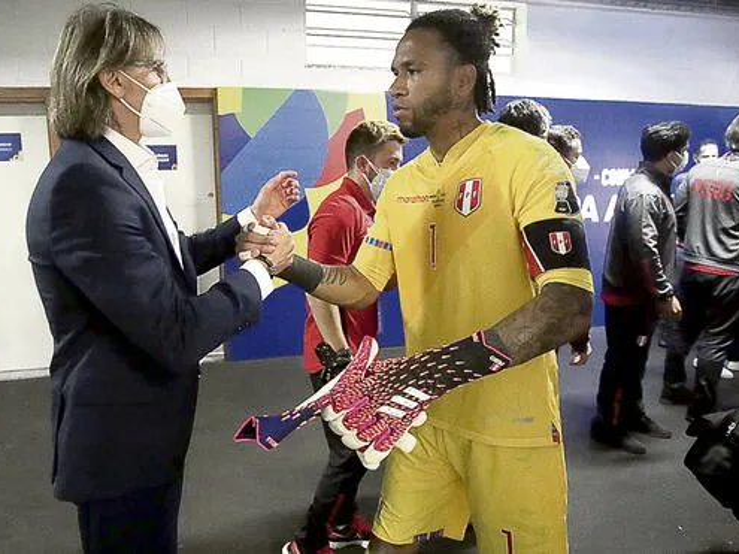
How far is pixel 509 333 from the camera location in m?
1.02

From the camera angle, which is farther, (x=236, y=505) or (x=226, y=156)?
(x=226, y=156)

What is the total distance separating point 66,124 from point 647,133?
8.74ft

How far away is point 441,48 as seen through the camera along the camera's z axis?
1.25 meters

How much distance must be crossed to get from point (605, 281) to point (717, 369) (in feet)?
2.94

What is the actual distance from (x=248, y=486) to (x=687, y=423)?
2.40 meters

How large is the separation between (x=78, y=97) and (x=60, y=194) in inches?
9.1

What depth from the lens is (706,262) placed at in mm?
3278

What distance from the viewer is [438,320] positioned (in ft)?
4.28

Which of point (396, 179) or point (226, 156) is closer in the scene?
point (396, 179)

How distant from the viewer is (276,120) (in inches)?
164

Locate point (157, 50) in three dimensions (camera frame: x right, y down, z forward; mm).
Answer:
(-441, -471, 1198)

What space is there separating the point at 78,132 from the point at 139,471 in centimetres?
66

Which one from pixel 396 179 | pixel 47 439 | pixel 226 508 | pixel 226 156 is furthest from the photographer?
pixel 226 156

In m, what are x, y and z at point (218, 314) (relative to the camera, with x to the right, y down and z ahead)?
(-0.28, 0.07, 1.09)

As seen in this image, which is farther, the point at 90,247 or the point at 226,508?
the point at 226,508

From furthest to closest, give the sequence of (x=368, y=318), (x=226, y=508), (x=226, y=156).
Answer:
1. (x=226, y=156)
2. (x=226, y=508)
3. (x=368, y=318)

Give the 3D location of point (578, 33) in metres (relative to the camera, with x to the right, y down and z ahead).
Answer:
(1.74, -2.04, 5.01)

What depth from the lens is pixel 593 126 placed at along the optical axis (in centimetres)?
496

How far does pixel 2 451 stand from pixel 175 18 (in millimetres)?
2895

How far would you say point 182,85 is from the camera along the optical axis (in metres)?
3.98

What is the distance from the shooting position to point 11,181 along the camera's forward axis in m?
3.92

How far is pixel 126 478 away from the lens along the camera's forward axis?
1099 mm
